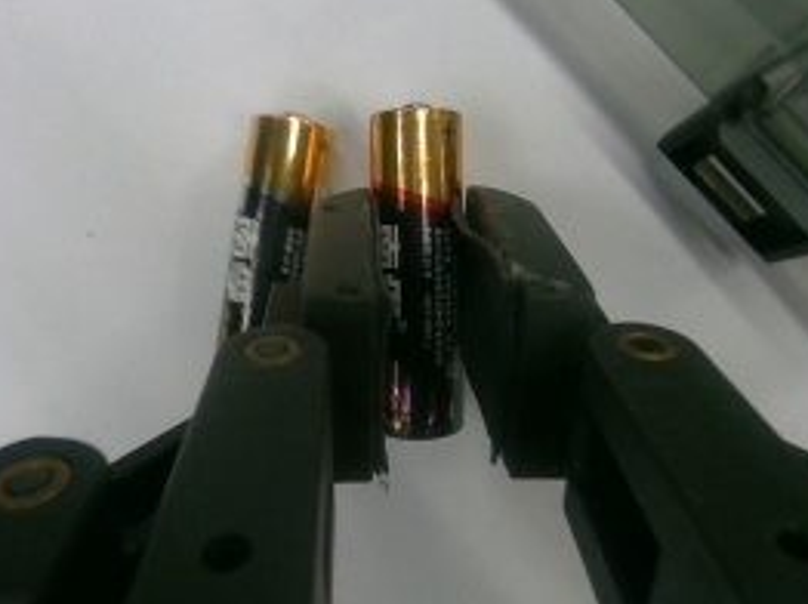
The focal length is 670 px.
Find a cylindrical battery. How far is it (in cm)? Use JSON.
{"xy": [417, 130], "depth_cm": 9.1}
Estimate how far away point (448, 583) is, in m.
0.117
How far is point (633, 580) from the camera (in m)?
0.064
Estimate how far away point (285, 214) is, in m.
0.107
